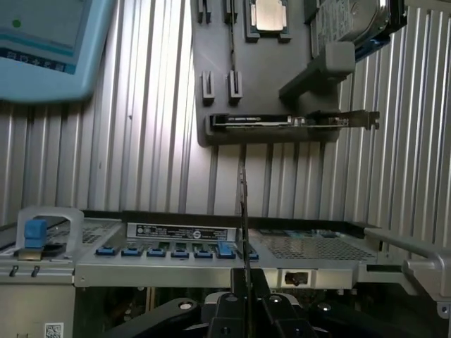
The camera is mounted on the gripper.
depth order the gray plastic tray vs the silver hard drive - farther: the gray plastic tray
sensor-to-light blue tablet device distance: 0.322 meters
